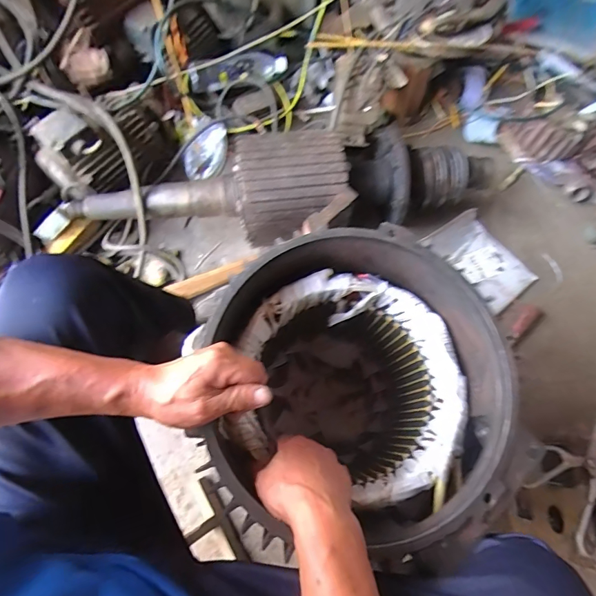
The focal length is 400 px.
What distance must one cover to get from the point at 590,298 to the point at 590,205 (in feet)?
0.867

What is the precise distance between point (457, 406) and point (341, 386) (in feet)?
1.239

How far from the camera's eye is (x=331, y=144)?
781 millimetres

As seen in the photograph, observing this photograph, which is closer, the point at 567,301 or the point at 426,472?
the point at 426,472

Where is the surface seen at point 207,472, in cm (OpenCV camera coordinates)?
(-17.7, 34.2, 78.8)

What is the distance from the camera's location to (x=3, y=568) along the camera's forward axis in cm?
31.2

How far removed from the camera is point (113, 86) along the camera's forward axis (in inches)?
37.84

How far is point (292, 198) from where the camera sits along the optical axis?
2.563ft

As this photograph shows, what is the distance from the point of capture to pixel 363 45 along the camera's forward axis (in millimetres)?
923

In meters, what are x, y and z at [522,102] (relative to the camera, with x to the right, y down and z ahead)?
(0.609, -0.529, 1.069)

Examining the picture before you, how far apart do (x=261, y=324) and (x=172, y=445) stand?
0.458 m

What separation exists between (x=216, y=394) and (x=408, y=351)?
346 mm

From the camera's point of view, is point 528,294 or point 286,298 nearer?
point 286,298

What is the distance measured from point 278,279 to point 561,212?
90.1cm

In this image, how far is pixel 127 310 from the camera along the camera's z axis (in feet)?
1.647

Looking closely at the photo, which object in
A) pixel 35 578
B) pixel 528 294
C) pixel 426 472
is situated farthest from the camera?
pixel 528 294

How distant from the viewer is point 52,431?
1.294ft

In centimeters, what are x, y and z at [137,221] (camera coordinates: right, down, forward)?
(-34.8, -16.7, 88.2)

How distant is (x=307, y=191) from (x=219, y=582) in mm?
629

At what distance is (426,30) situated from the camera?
0.826m

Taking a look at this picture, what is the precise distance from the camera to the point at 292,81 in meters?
1.127

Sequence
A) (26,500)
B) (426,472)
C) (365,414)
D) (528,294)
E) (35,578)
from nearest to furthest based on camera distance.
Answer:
1. (35,578)
2. (26,500)
3. (426,472)
4. (365,414)
5. (528,294)
